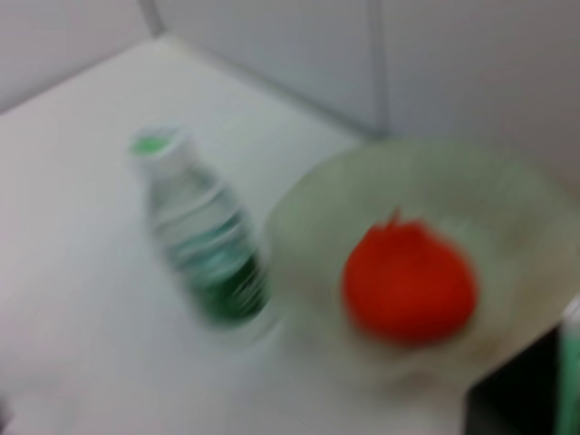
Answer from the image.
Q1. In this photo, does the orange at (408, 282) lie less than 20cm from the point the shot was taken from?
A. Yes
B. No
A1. B

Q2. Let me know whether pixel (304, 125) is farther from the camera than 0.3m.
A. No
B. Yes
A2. B

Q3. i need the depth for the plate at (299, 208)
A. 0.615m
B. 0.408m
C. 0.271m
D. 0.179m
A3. B

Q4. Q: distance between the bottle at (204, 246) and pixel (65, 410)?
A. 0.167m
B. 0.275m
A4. A

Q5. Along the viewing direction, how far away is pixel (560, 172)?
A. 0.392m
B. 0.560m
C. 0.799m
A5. A

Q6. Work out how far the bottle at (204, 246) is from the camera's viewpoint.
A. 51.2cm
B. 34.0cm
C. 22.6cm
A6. B

